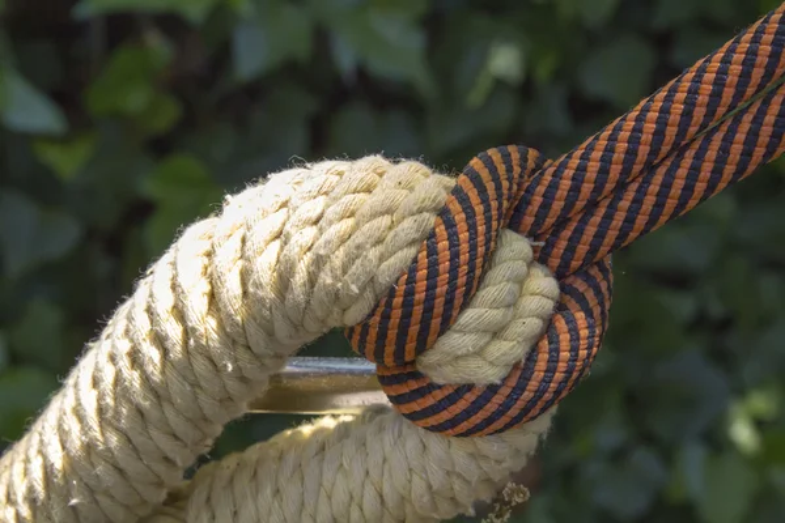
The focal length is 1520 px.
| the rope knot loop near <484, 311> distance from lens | 319 millimeters |
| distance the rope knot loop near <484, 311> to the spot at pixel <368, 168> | 41 millimeters |
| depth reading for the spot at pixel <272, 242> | 328 millimeters |
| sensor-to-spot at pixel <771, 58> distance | 313 millimeters |
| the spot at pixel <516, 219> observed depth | 330 millimeters |
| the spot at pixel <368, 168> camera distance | 329 millimeters |
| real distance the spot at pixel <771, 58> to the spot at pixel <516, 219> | 63 millimeters |
